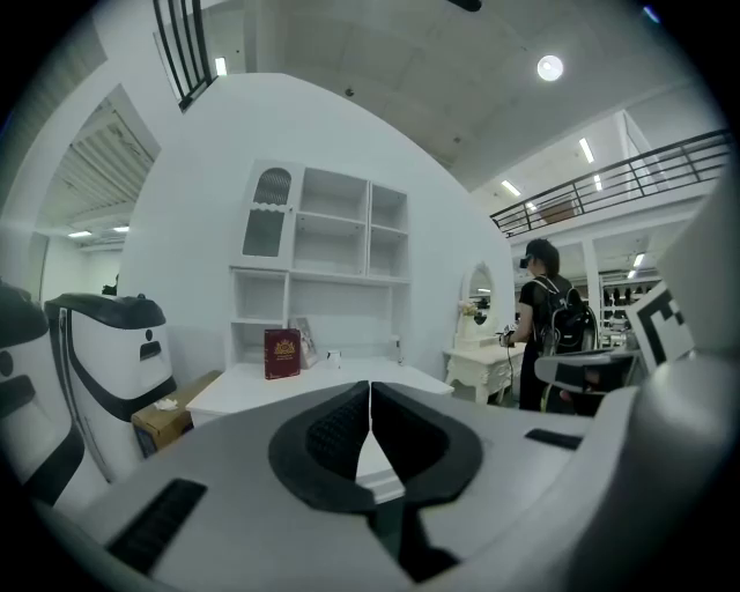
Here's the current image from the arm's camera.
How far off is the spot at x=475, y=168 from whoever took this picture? Approx. 4.61m
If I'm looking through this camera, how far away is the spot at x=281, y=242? Approx. 0.83m
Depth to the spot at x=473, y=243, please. Approx. 1.72m
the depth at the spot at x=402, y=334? Approx. 1.14m
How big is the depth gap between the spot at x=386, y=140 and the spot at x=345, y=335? Approx. 0.23m
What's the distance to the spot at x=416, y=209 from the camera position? Approx. 1.46m
